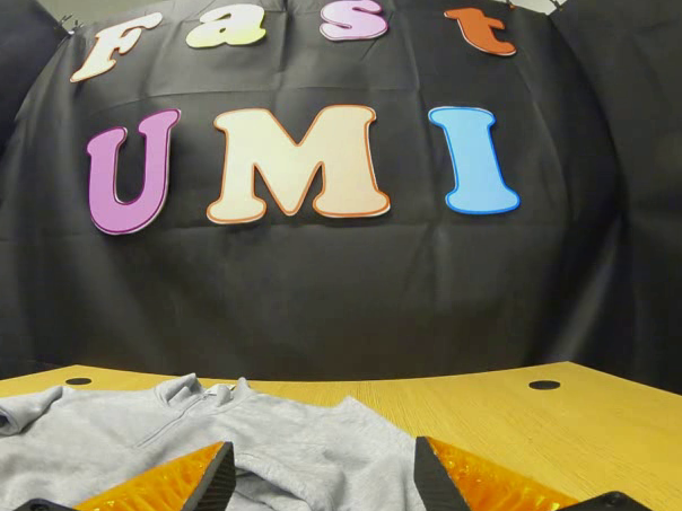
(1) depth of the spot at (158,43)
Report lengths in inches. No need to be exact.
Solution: ~31 in
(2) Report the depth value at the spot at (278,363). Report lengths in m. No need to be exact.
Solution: ~0.69 m
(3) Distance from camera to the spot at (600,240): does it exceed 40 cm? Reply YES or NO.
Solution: YES
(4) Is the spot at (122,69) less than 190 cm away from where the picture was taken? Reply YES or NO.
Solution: YES
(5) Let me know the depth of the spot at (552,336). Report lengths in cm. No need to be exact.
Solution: ~67 cm
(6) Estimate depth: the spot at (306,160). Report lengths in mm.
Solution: ~732 mm
